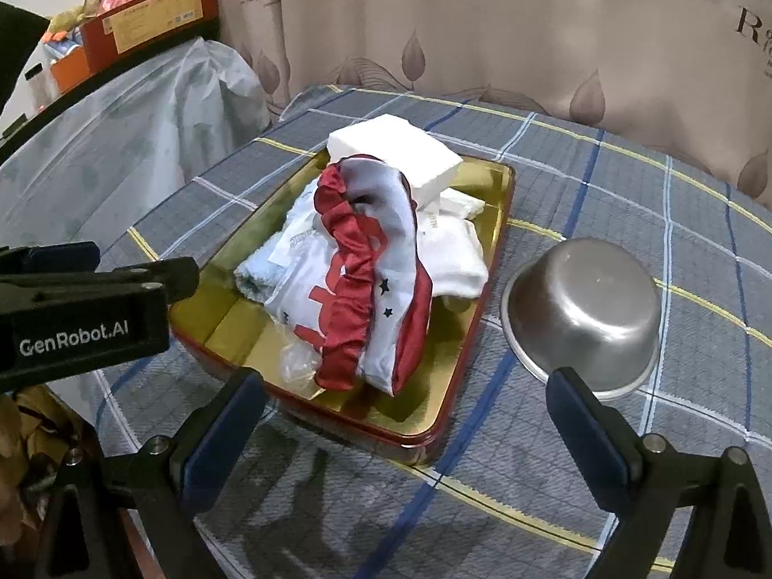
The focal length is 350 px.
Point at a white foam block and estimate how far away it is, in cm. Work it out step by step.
Location: (390, 138)
Edge pixels: (343, 128), (449, 184)
Apparent size = sqrt((449 - 343)^2 + (184 - 128)^2) = 120 px
Actual size ≈ 7.9 cm
Distance = focal length * actual size / apparent size = 350 * 7.9 / 120 = 23.0 cm
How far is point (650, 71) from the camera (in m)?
0.311
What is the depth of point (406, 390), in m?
0.196
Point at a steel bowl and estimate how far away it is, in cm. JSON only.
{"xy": [584, 306], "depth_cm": 18.4}
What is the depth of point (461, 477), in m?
0.159
